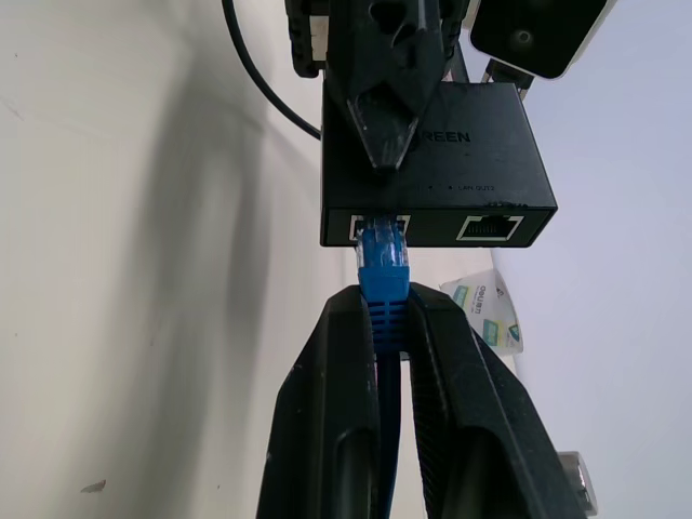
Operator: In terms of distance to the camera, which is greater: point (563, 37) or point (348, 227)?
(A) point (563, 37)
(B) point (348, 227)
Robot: A
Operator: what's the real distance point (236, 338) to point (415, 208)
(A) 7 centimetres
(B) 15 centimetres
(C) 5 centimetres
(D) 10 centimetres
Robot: D
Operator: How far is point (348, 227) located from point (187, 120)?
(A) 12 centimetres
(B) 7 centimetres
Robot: A
